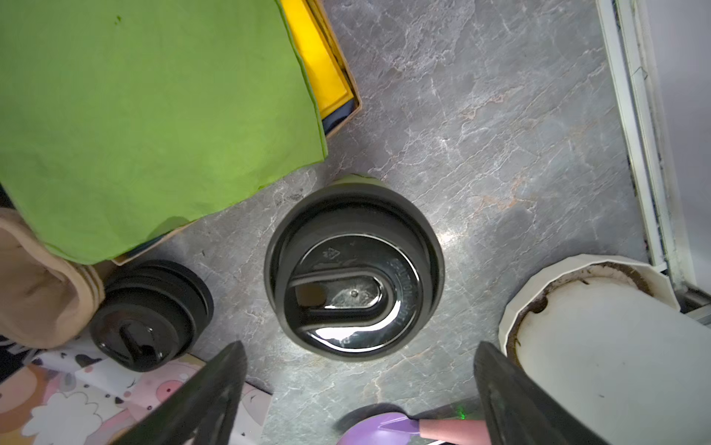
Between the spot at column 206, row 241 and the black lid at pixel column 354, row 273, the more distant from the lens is the spot at column 206, row 241.
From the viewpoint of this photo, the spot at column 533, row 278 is 25 centimeters away.
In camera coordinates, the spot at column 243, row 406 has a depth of 28 centimeters.
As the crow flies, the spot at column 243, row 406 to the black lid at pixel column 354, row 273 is 28 centimeters.
